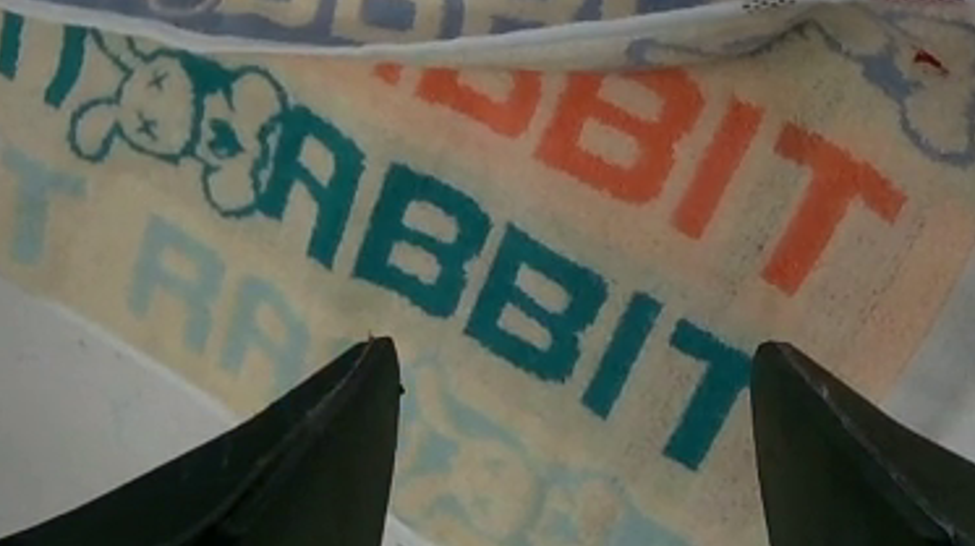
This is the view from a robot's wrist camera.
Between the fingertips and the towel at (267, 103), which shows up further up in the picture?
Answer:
the towel at (267, 103)
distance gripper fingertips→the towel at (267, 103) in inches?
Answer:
roughly 7.9 inches
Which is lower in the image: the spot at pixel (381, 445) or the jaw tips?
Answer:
the spot at pixel (381, 445)
